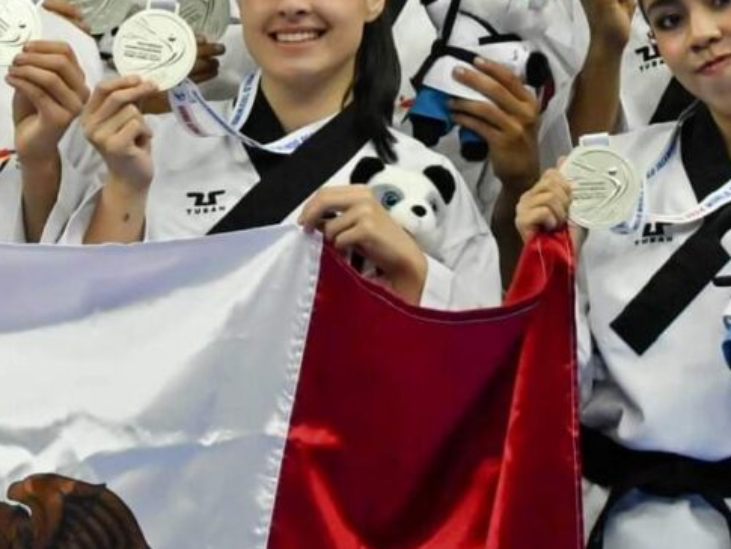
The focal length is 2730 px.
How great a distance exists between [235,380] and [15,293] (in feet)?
1.22

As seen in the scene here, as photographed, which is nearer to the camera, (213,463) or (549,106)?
(213,463)

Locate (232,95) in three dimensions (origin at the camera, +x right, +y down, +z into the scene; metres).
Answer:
(-0.24, -0.32, 4.91)

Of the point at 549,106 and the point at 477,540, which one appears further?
the point at 549,106

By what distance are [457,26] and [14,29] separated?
78cm

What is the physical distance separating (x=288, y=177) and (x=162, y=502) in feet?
2.30

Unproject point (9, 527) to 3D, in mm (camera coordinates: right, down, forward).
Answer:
(-526, 374, 4028)

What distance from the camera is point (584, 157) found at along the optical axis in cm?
422

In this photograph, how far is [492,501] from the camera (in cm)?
405

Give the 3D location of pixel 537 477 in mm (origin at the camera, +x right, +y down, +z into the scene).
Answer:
(250, 295, 4000)

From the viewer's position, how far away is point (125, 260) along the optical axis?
4.15 m

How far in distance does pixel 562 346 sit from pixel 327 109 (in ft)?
2.40

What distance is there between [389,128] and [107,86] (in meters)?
0.51

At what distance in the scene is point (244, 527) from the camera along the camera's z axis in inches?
158

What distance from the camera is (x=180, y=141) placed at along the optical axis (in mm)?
4627

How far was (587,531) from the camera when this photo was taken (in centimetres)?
435

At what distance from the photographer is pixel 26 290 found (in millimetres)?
4155

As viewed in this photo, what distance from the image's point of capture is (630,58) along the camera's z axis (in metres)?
5.00

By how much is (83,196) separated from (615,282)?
93 cm

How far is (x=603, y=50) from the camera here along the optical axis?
4.75 meters
